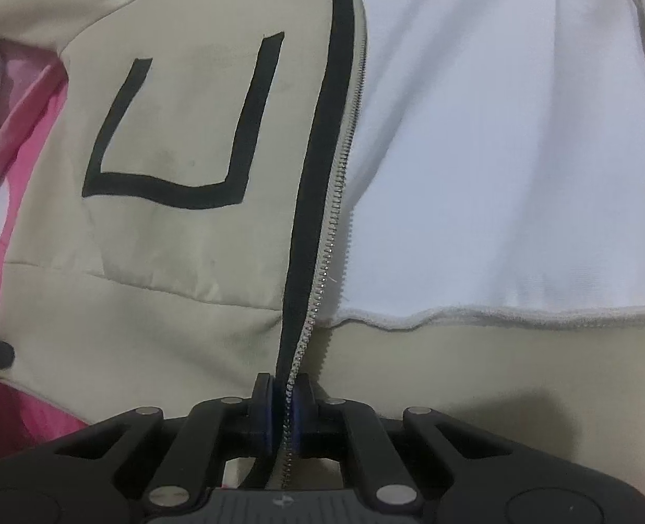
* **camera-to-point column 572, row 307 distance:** 5.1 inches
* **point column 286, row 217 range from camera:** 6.5 inches
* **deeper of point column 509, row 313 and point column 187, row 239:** point column 187, row 239
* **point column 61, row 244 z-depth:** 7.5 inches
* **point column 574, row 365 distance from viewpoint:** 4.9 inches
